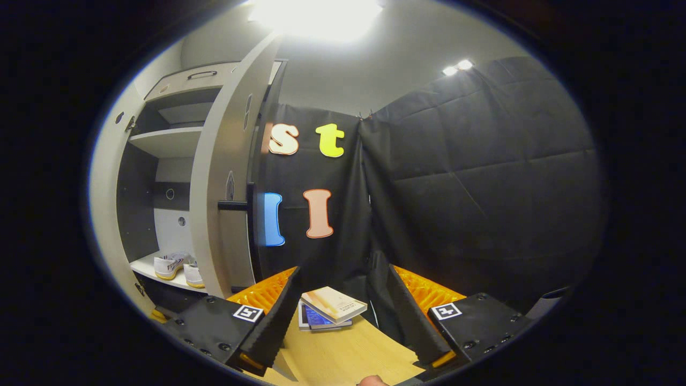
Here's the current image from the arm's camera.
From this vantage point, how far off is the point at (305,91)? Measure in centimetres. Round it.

about 108 cm

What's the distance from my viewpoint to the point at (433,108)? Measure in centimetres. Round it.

about 65 cm

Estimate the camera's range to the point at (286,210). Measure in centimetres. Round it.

about 92 cm

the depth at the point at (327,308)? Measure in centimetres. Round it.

about 57 cm

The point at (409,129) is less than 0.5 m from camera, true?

no

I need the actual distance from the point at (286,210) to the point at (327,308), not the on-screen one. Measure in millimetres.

about 615 mm

